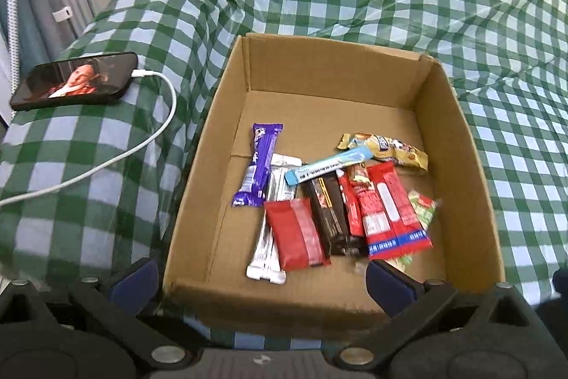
Which side of the phone is the midpoint between the black packet at pixel x=329, y=215 and the phone, left or right? -> right
From the viewpoint of someone facing the lens, which side is the phone on when compared to the black packet at pixel x=329, y=215, left or right? -> right
